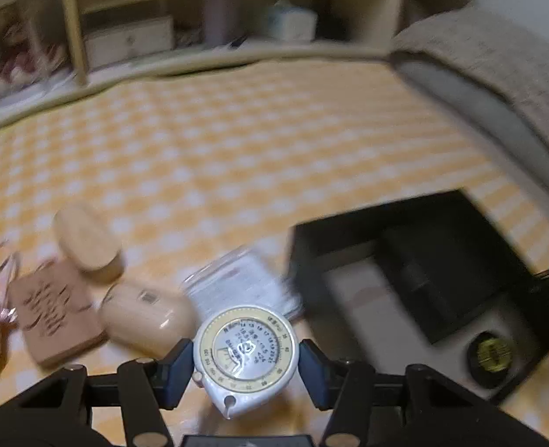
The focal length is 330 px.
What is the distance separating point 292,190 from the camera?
350mm

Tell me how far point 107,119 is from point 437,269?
0.440 meters

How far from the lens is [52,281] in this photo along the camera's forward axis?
0.696ft

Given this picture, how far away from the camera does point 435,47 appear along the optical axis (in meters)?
0.581

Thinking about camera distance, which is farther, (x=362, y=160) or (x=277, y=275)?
(x=362, y=160)

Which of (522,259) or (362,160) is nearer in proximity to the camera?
(522,259)

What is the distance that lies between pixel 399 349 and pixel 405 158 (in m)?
0.285

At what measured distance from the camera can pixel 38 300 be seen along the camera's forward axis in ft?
0.649

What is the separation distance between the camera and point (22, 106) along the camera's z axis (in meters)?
0.414

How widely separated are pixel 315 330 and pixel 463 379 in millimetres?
140

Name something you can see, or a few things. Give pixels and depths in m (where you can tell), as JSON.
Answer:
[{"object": "clear plastic pack", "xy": [243, 284]}, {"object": "beige case", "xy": [147, 319], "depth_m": 0.197}, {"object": "carved wooden tile", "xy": [55, 310], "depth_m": 0.200}]

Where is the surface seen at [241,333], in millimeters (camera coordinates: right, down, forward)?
(-13, 45, 129)

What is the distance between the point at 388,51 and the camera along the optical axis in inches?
28.82

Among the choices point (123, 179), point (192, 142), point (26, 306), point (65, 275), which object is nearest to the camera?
point (26, 306)

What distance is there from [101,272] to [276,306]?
142 millimetres

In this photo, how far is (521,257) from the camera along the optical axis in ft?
0.746

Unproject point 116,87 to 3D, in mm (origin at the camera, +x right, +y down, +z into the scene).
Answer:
(-251, -233, 460)

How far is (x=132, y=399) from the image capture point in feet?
0.230
